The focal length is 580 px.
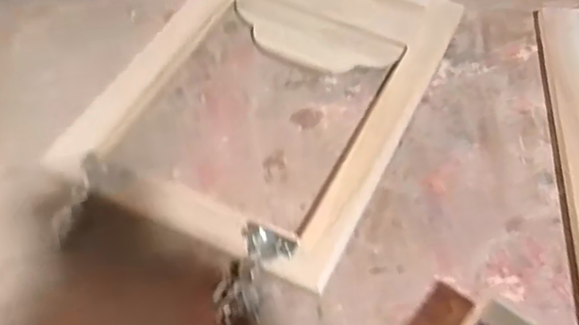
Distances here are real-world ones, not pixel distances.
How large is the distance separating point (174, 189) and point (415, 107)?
1.030 ft

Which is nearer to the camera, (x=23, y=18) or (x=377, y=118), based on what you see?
(x=377, y=118)

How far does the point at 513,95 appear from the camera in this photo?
750mm

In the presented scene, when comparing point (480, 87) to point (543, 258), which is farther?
point (480, 87)

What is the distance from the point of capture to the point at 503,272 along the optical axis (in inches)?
24.55

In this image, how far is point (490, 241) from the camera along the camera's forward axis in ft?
2.11

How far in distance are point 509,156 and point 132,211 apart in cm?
45.0

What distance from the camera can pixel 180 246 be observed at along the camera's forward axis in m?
0.64

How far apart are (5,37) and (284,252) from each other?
0.50 m

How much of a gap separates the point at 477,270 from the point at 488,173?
12.8 centimetres

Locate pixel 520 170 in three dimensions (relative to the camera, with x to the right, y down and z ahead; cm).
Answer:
(28.5, 1.0, 68.9)

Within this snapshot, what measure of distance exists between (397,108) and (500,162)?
145mm

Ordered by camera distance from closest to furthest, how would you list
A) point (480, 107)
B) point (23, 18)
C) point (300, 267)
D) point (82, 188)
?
point (300, 267) → point (82, 188) → point (480, 107) → point (23, 18)

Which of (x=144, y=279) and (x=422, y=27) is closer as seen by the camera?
(x=144, y=279)

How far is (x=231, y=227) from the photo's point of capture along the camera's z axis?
657 mm

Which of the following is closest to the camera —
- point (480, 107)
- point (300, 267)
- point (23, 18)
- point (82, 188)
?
point (300, 267)

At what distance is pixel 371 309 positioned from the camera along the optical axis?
612 millimetres

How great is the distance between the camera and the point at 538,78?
2.483 feet

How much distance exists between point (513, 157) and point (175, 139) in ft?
1.37

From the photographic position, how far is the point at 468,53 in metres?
0.80

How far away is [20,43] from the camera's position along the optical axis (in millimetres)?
824

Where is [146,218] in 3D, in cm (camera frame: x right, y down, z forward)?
(-15.3, 6.0, 65.8)

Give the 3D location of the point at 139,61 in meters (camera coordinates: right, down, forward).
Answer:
(-0.194, -0.133, 0.795)
